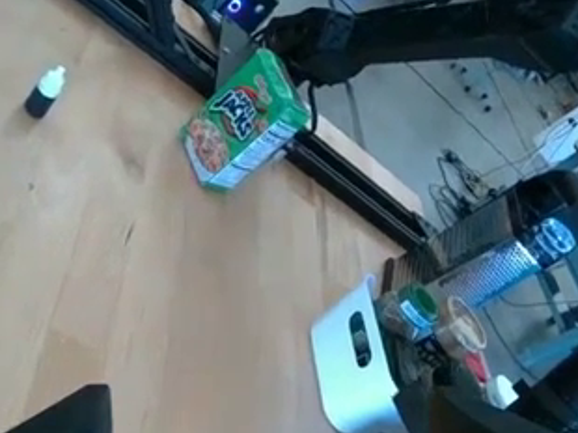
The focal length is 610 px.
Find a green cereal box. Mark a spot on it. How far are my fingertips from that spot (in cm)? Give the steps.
Where the fingertips would meet: at (275, 412), depth ≈ 10.9 cm
Green cereal box: at (250, 118), depth ≈ 58.0 cm
Ahead = object depth - fingertip depth = 58.0 - 10.9 = 47.1 cm
Right of the fingertips ≈ 2.2 cm
Down from the fingertips ≈ -20.1 cm
Straight-line distance = √(ahead² + right² + down²) = √(47.1² + 2.2² + (-20.1)²) = 51.3 cm
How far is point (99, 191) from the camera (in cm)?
51.3
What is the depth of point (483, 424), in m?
0.088
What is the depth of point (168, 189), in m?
0.580
